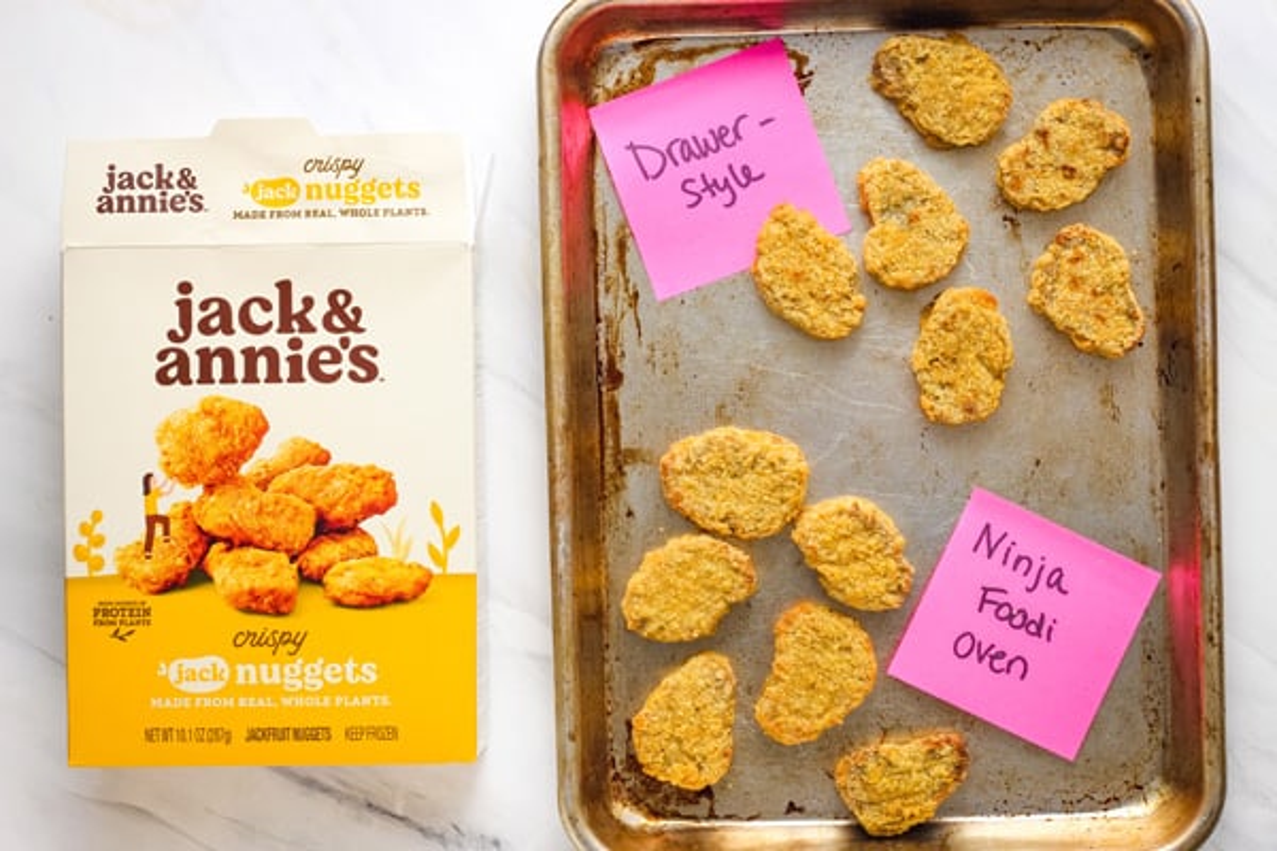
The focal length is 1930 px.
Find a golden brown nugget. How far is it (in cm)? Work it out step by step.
Pixel: (735, 481)
Edges: (660, 473), (805, 488)
Size in the image = √((805 - 660)² + (488 - 473)²) = 146 px
Real size ≈ 5.4 cm
Depth = focal length × real size / size in the image = 1930 × 5.4 / 146 = 71.4 cm
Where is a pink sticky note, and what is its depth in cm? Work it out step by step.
Pixel: (1024, 624)
Edges: (892, 675), (1156, 573)
Size in the image = √((1156 - 892)² + (675 - 573)²) = 283 px
Real size ≈ 10.6 cm
Depth = focal length × real size / size in the image = 1930 × 10.6 / 283 = 72.3 cm
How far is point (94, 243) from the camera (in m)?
0.70
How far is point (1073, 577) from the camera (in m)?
0.72
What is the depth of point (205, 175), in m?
0.70
